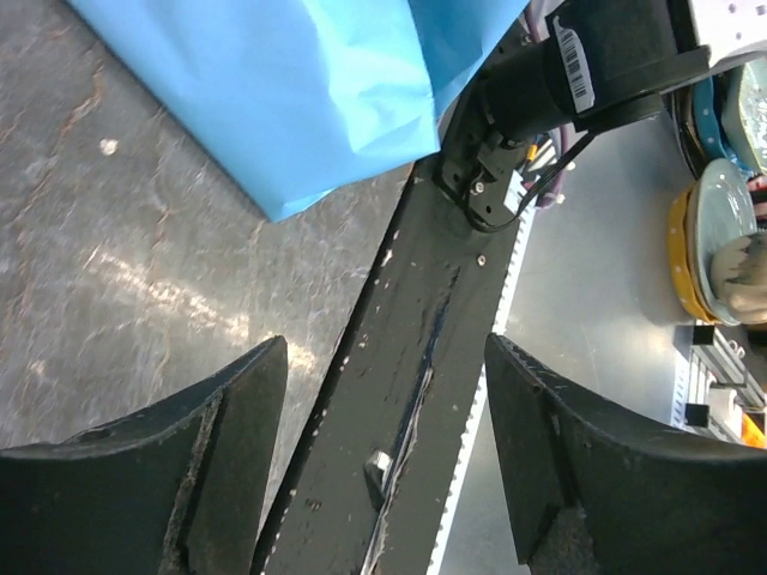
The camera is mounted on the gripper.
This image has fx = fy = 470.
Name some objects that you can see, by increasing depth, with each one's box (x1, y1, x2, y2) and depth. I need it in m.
- light blue cloth: [68, 0, 526, 220]; 0.200 m
- yellow bowl: [668, 187, 719, 323]; 0.592 m
- light blue plate: [688, 159, 757, 326]; 0.619 m

